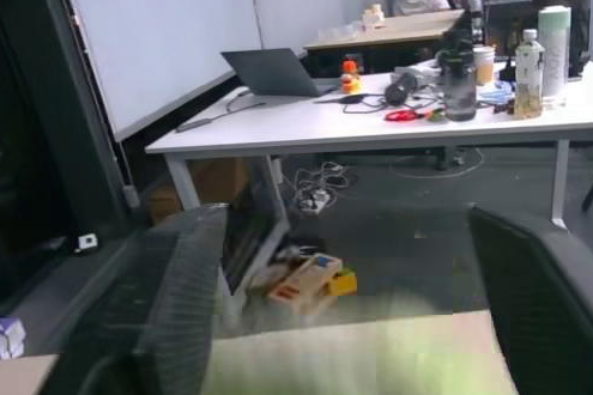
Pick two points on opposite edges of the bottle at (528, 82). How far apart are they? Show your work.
Real size ≈ 19.3 cm
Edges: (527, 118), (531, 30)
Apparent size = √((531 − 527)² + (118 − 30)²) = 88 px
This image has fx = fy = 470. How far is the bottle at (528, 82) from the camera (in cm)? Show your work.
Distance from the camera = focal length × real size / apparent size = 470 × 19.3 / 88 = 103.1 cm
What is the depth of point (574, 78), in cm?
131.2
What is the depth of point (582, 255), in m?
0.075
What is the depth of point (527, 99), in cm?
106.5
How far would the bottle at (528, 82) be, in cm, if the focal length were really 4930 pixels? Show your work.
Distance from the camera = focal length × real size / apparent size = 4930 × 19.3 / 88 = 1081.2 cm
